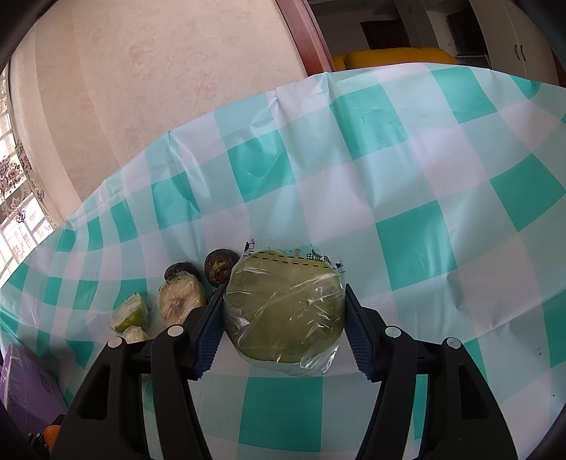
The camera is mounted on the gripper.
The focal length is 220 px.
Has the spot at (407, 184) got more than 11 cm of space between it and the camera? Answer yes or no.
yes

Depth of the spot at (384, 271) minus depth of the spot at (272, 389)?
The camera's distance to the spot at (384, 271) is greater than its distance to the spot at (272, 389) by 2.6 cm.

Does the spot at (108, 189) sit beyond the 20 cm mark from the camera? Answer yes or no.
yes

